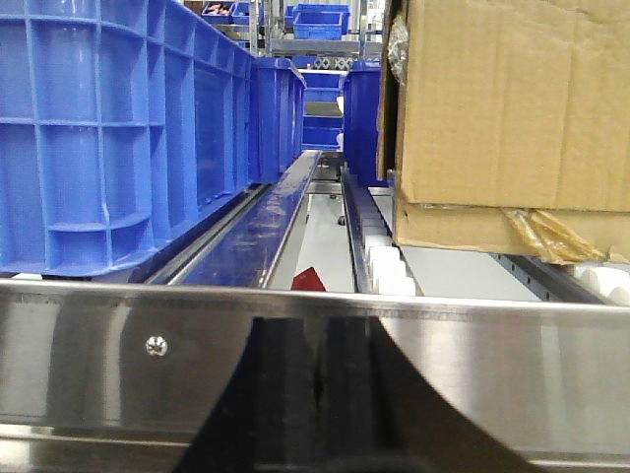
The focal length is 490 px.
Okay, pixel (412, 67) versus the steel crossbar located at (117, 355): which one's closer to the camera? steel crossbar located at (117, 355)
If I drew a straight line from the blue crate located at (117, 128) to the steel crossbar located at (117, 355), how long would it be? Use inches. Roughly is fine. 5
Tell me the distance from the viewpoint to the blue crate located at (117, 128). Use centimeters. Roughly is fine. 27
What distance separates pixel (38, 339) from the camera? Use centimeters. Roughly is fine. 20
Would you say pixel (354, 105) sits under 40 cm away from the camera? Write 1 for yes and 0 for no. 0
